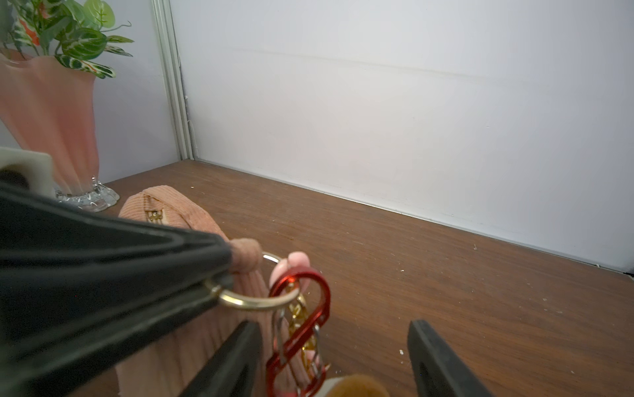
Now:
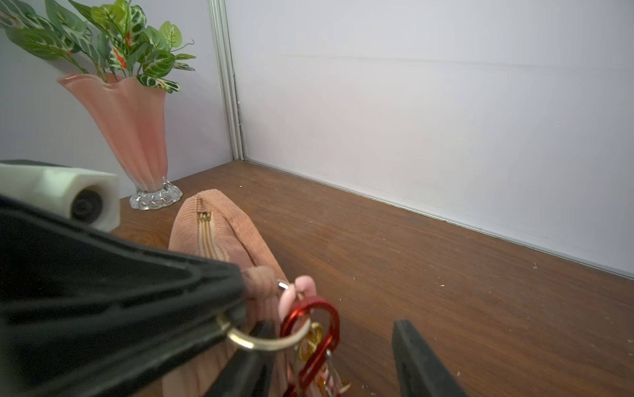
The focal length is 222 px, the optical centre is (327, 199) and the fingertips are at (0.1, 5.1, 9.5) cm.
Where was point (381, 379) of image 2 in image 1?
[353, 362]
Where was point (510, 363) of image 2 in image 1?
[461, 329]
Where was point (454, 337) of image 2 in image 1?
[415, 314]
